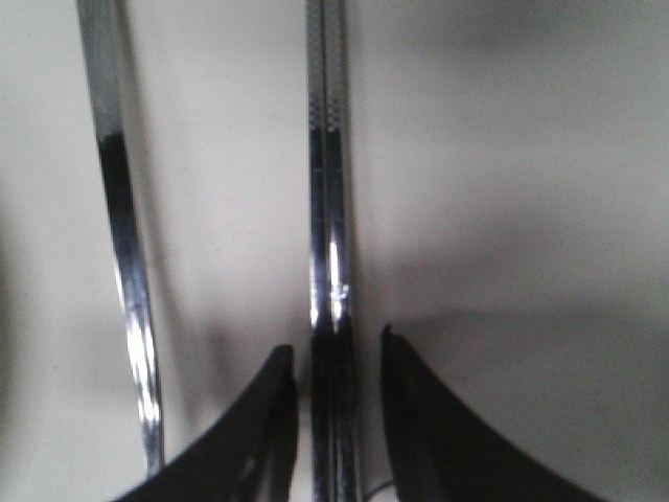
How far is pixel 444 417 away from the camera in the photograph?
0.081 meters

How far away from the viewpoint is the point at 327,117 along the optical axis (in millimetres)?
118

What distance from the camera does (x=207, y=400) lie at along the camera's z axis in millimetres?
130

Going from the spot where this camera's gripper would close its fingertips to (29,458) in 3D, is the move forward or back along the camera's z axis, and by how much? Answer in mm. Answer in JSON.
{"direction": "forward", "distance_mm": 18}

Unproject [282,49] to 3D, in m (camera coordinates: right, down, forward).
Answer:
(-0.011, -0.043, 0.118)

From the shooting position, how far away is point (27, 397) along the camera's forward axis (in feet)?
0.436

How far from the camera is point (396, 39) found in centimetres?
11.6

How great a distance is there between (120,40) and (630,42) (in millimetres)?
114

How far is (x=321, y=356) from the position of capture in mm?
124

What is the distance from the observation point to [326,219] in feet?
0.395

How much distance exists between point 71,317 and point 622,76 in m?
0.140

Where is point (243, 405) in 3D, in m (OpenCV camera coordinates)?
(-0.015, 0.028, 0.087)

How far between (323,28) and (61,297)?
0.091 meters

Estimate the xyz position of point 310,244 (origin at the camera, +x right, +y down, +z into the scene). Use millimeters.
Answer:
(-5, 1, 122)

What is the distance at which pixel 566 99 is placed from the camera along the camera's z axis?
0.114 metres

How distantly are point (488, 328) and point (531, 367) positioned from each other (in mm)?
13

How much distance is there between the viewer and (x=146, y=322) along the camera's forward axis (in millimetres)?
128

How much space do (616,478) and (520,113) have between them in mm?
88

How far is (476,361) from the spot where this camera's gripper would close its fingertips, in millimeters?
32

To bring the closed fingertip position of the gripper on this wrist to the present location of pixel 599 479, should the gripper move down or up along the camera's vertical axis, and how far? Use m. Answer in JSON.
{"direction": "down", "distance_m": 0.025}

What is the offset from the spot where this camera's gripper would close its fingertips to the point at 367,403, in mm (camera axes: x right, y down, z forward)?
(6, 8, 10)

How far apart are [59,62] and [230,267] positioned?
63 mm
